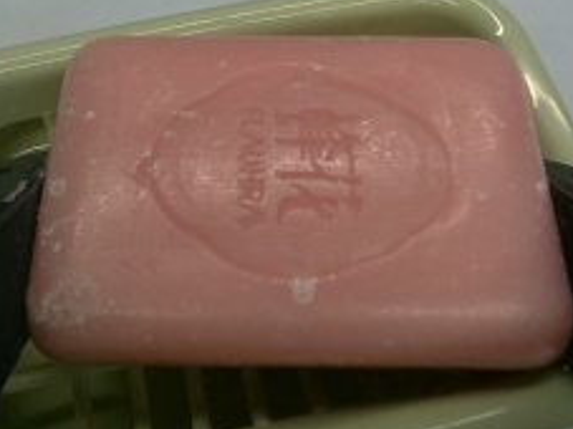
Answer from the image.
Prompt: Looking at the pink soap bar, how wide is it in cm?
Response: 4.5

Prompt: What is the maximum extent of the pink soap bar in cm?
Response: 6.8

